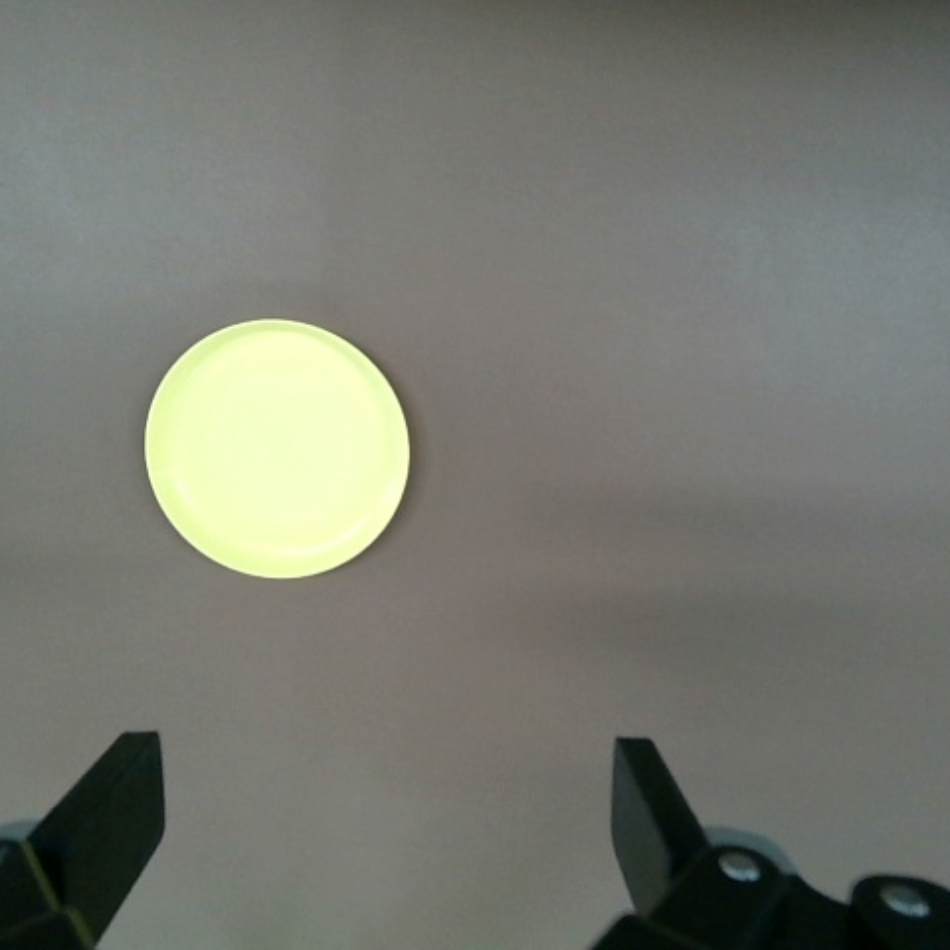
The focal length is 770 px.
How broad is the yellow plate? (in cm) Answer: 19 centimeters
